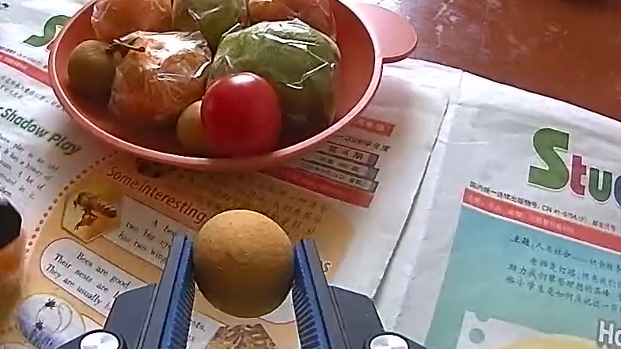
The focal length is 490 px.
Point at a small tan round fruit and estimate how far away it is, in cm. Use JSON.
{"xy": [243, 260], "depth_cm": 11.0}
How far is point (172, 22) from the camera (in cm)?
22.3
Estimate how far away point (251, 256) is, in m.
0.110
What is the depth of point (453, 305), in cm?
14.5
